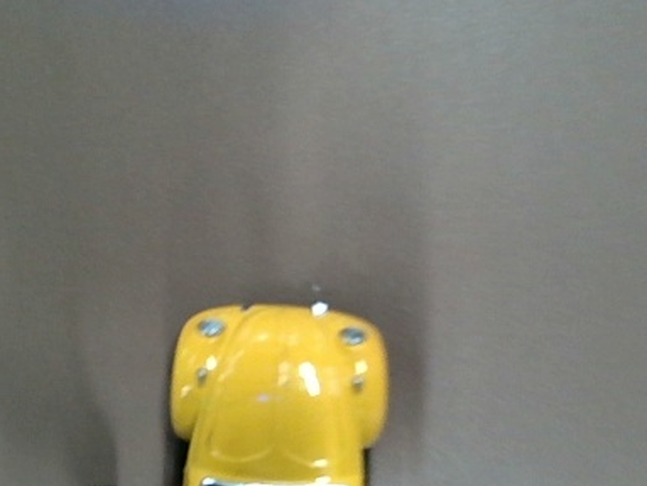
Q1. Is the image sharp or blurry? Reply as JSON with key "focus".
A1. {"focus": "blurry"}

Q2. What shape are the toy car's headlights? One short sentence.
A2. The headlights are small and oval.

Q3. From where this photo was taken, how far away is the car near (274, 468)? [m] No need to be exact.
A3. 0.12 m

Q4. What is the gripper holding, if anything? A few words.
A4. Nothing visible; no gripper in view

